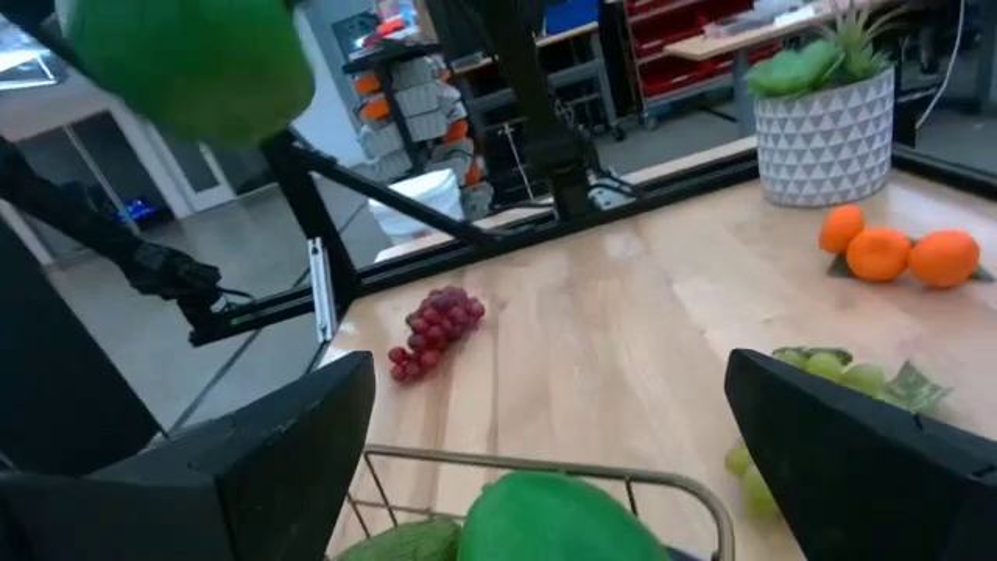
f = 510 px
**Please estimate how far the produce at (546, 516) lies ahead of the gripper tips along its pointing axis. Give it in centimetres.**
roughly 2.8 centimetres

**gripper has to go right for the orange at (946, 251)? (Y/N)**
Y

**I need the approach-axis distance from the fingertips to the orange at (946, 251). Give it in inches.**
roughly 10.5 inches

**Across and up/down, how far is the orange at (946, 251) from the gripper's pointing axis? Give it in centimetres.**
right 32.5 centimetres; down 5.4 centimetres

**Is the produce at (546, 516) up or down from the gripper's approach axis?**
down

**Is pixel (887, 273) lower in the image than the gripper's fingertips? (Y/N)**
N

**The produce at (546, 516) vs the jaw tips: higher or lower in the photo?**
lower

